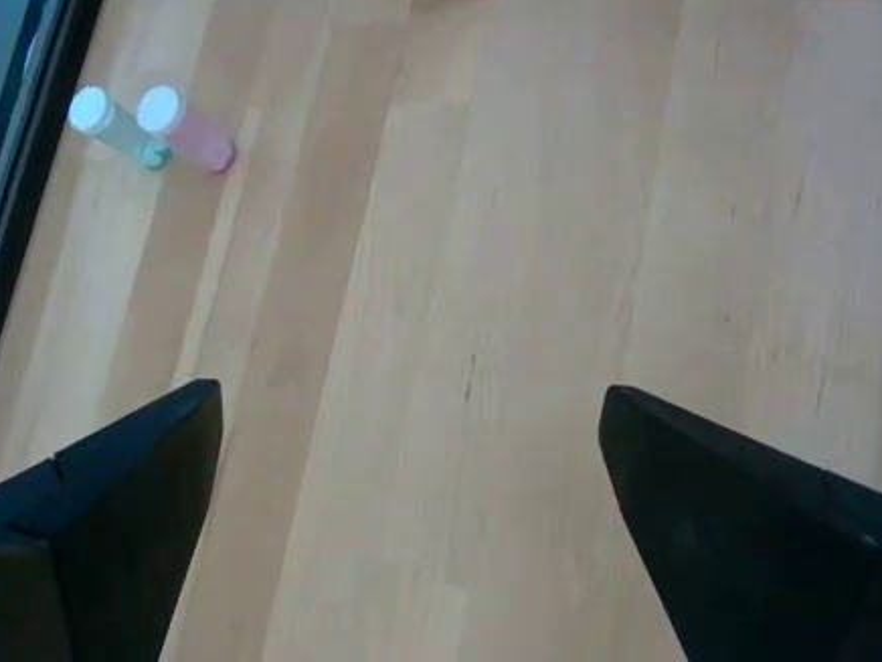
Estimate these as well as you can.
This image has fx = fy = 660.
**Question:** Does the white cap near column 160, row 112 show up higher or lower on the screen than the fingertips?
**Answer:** higher

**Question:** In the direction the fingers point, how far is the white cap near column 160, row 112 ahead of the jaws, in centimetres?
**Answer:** 26.1 centimetres

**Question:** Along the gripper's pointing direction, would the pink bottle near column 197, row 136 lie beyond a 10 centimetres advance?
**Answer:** yes

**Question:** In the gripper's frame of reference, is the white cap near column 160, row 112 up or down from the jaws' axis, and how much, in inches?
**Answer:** up 1.3 inches

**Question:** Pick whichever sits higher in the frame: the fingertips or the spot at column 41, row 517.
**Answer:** the fingertips

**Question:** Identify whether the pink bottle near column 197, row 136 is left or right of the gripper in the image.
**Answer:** left

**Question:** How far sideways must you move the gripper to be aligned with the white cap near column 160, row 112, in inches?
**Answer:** left 4.4 inches

